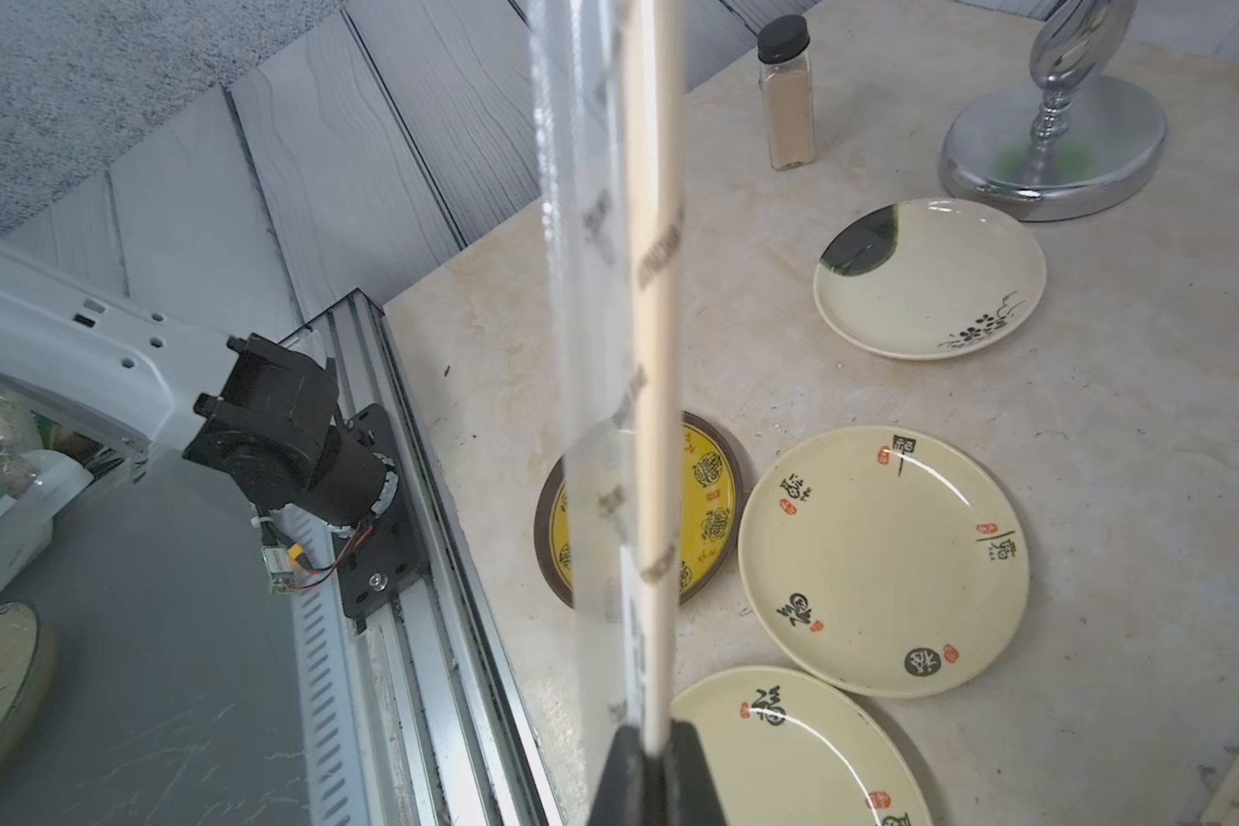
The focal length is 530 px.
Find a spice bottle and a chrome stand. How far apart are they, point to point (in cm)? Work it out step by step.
Spice bottle: at (781, 39), depth: about 43.8 cm
Chrome stand: at (1050, 148), depth: about 40.0 cm
Offset across the image: about 21.9 cm
Depth offset = 43.8 - 40.0 = 3.8 cm
Total distance = sqrt(offset across the image^2 + depth offset^2) = sqrt(21.9^2 + 3.8^2) = 22.2 cm
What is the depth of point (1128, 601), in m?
0.265
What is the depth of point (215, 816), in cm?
35.1
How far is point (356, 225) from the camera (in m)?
0.594
